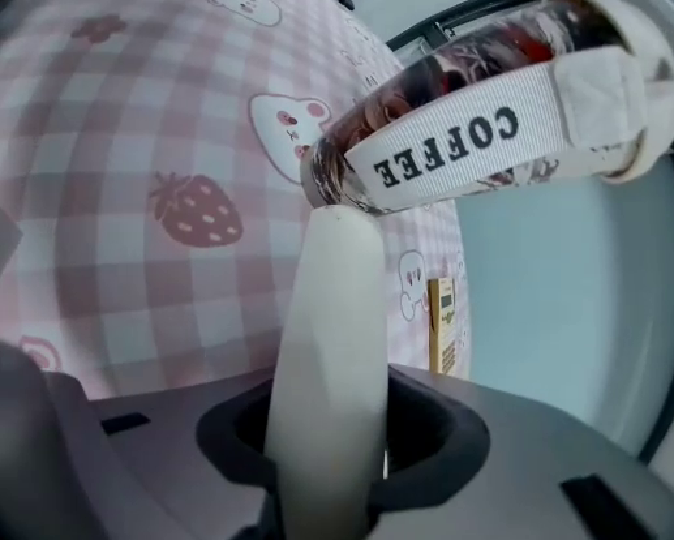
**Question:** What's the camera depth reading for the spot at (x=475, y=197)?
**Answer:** 70.4 centimetres.

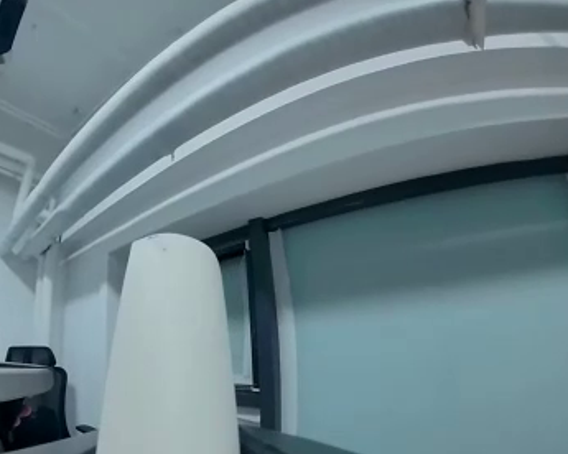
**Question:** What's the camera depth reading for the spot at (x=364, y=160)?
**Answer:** 100.9 centimetres.

